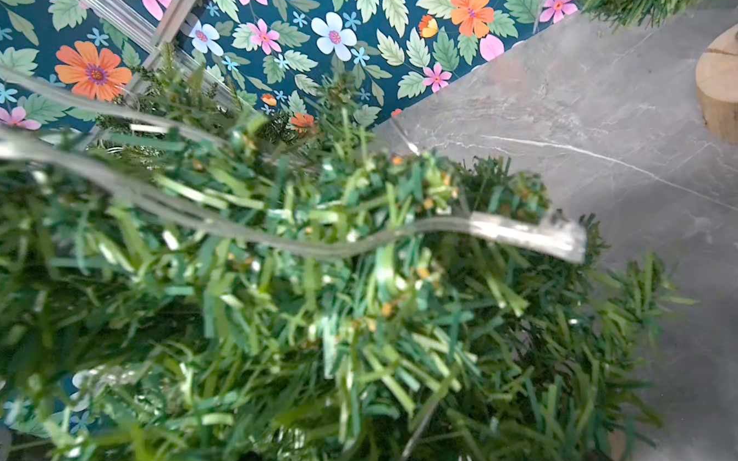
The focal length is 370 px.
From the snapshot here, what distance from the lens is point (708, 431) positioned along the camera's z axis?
219mm

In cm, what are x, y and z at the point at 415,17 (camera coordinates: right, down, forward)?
(8.8, -34.8, 67.8)

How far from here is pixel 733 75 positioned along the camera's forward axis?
0.281m

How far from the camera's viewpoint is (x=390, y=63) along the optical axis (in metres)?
0.770

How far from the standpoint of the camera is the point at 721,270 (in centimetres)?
25.9

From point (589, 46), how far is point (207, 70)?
82.1 centimetres

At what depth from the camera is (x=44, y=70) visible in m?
0.764

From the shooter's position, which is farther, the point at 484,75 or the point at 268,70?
the point at 268,70

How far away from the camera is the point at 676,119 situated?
0.350 m

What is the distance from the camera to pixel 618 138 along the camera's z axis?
388mm

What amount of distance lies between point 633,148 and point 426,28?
1.453ft

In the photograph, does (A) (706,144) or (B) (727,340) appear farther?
(A) (706,144)

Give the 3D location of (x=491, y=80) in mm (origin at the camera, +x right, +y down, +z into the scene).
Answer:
(212, -236, 628)

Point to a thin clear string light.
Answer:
(266, 237)

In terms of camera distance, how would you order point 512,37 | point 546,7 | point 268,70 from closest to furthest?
point 546,7, point 512,37, point 268,70

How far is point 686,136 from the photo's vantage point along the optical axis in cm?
33.4

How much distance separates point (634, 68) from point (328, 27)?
54.4 cm

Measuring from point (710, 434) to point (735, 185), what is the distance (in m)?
0.193
